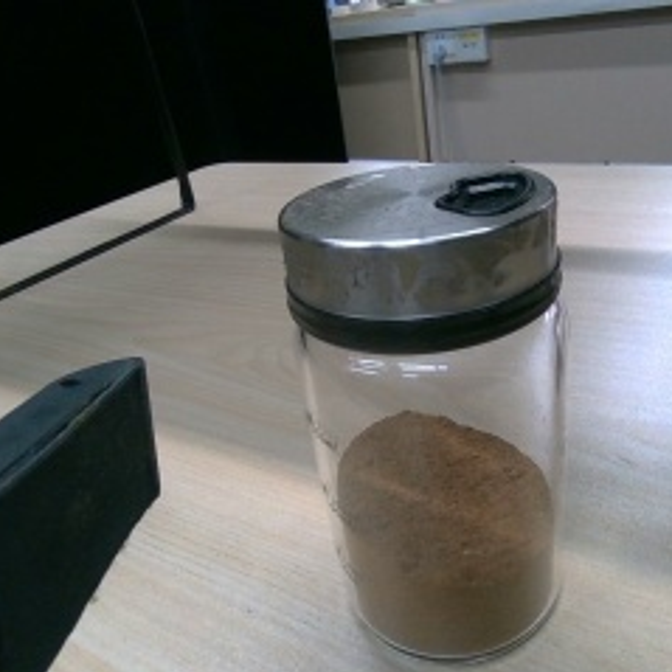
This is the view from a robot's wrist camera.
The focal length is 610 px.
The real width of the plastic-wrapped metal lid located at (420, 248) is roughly 4.9 cm.
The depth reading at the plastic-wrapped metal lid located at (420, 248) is 10.0 cm.
